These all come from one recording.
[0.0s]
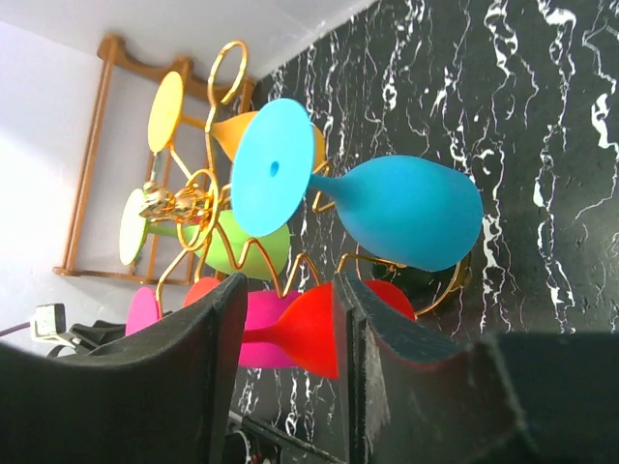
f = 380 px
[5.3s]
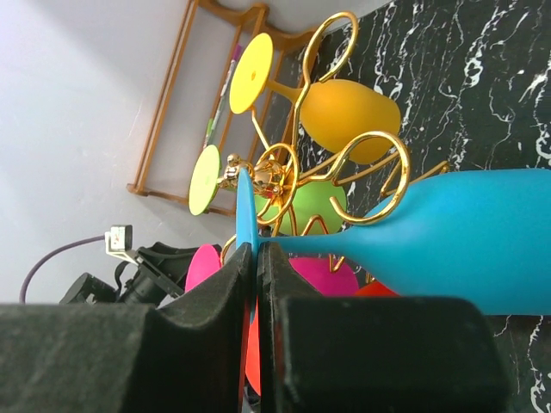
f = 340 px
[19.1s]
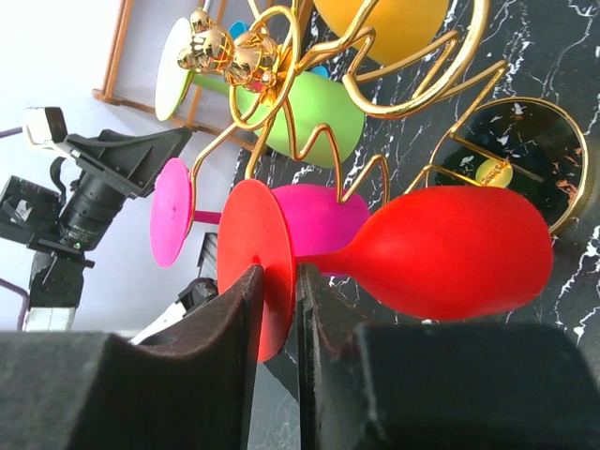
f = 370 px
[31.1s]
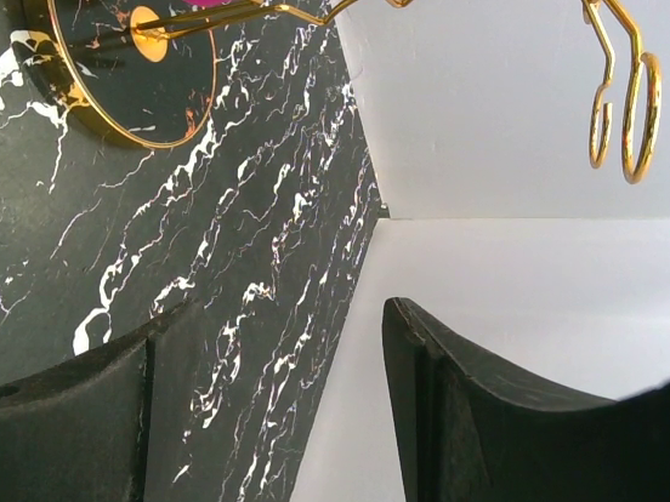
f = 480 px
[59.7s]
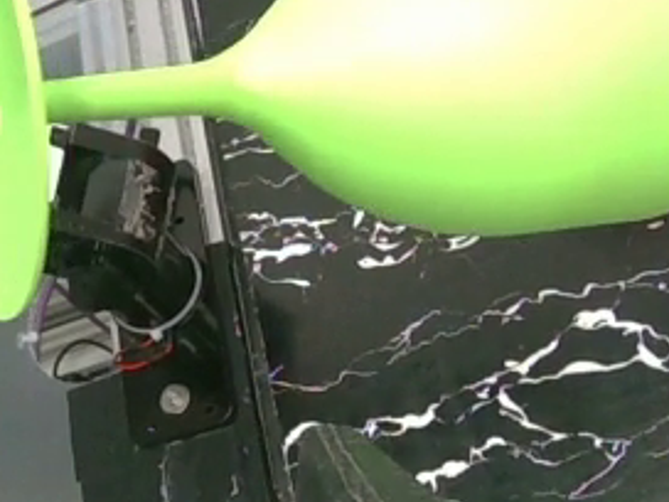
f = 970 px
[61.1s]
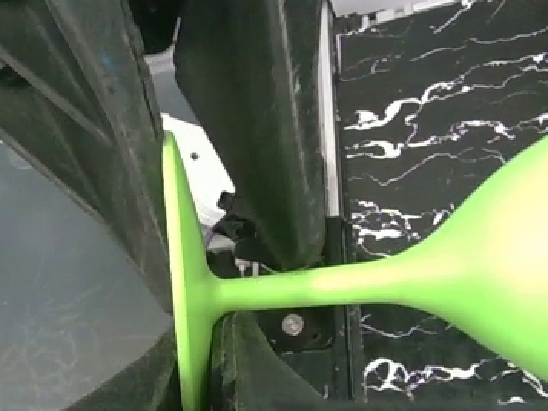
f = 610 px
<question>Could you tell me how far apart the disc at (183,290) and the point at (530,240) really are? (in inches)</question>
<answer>2.9</answer>
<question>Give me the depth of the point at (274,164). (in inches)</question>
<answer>5.4</answer>
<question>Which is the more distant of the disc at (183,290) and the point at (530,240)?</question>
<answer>point at (530,240)</answer>
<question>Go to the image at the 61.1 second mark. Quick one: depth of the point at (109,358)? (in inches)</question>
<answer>23.6</answer>
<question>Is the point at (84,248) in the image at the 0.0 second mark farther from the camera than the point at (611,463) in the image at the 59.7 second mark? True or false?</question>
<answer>True</answer>
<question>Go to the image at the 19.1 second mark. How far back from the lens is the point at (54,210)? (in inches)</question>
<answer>17.6</answer>
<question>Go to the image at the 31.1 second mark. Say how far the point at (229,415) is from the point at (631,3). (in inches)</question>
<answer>27.5</answer>
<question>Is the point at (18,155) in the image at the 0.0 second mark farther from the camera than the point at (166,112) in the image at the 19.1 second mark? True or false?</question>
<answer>True</answer>
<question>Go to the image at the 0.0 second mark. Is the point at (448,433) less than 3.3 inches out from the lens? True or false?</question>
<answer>True</answer>
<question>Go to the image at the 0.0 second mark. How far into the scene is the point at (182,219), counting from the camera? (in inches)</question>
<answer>11.5</answer>
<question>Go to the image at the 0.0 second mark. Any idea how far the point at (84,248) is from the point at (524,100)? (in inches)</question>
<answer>33.1</answer>
